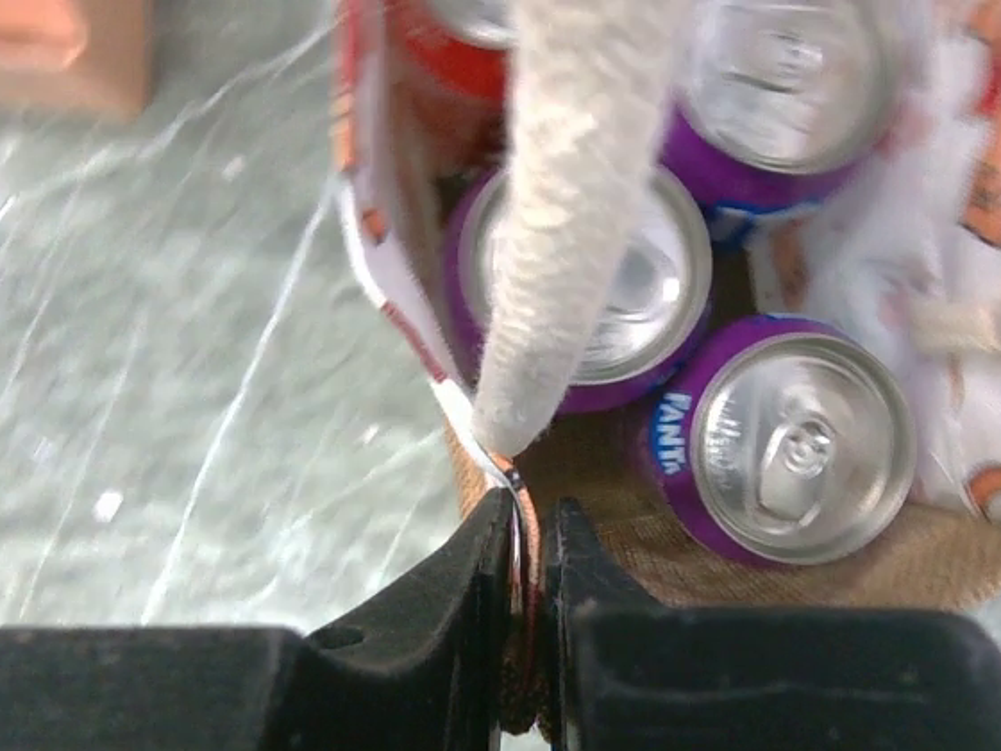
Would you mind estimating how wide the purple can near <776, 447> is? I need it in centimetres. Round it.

6 centimetres.

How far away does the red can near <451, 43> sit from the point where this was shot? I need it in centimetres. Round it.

16 centimetres.

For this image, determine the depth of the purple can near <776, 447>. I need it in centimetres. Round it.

17 centimetres.

